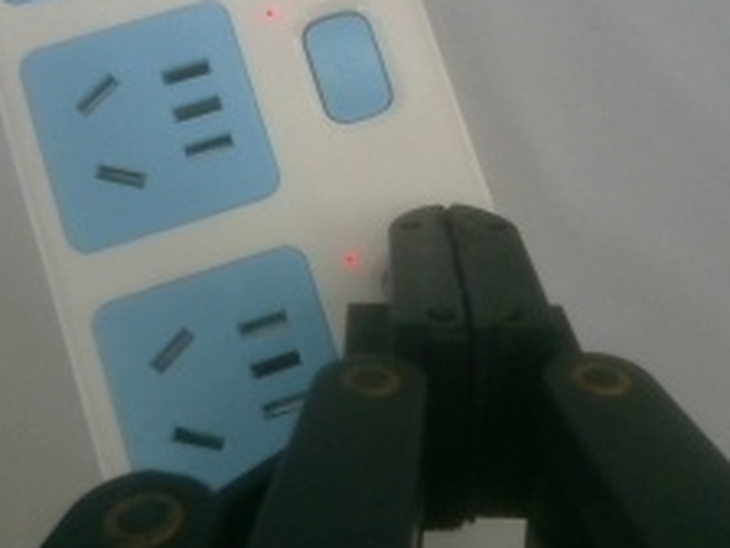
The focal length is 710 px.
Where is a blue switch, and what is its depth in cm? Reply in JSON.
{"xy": [350, 66], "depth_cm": 11.7}
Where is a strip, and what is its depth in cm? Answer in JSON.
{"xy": [148, 128], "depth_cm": 11.3}
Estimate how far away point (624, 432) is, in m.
0.064
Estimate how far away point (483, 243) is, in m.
0.089
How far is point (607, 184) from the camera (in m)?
0.147
